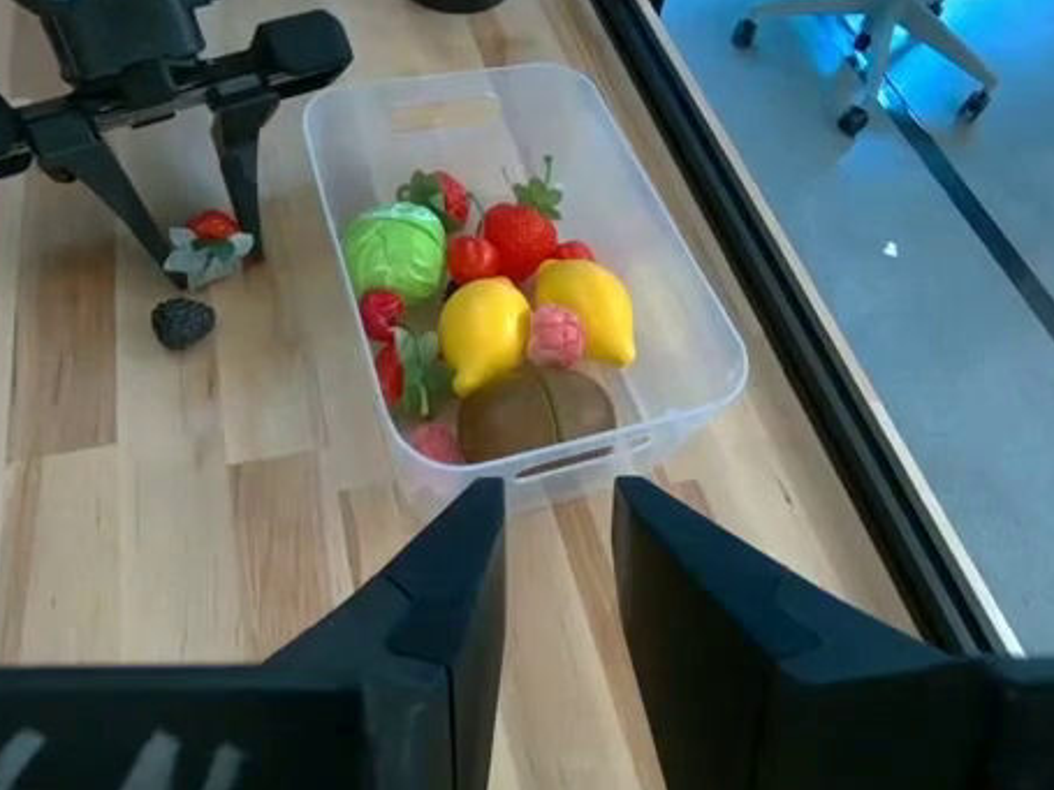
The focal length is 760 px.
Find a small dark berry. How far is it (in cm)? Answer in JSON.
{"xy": [184, 318], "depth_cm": 33.6}
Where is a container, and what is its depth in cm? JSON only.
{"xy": [476, 123], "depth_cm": 40.4}
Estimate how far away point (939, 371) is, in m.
1.486
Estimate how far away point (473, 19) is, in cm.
50.2
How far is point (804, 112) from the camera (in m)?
1.854
